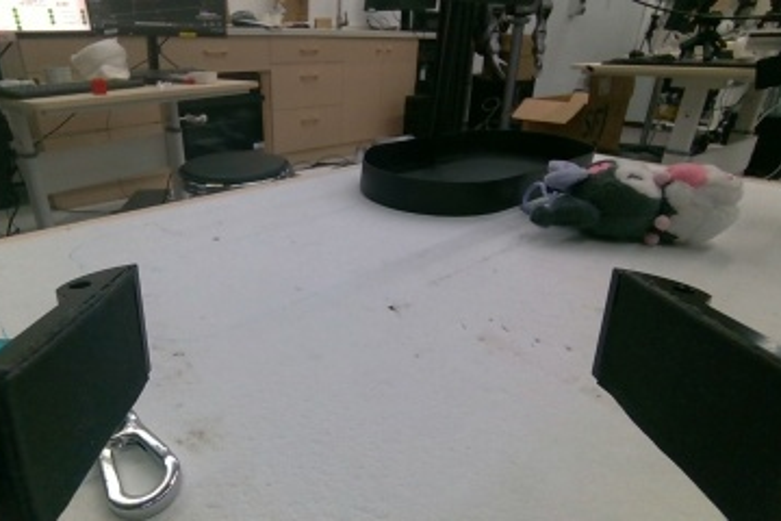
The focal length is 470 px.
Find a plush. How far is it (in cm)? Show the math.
Location: (625, 200)
Opposite edges: (629, 240), (633, 160)
Size in the image = √((633 − 629)² + (240 − 160)²) = 80 px
Actual size ≈ 5.9 cm
Distance from the camera = focal length × actual size / size in the image = 470 × 5.9 / 80 = 34.7 cm
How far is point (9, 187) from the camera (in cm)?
213.6
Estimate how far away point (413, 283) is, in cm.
29.0
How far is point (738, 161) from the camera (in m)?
2.159
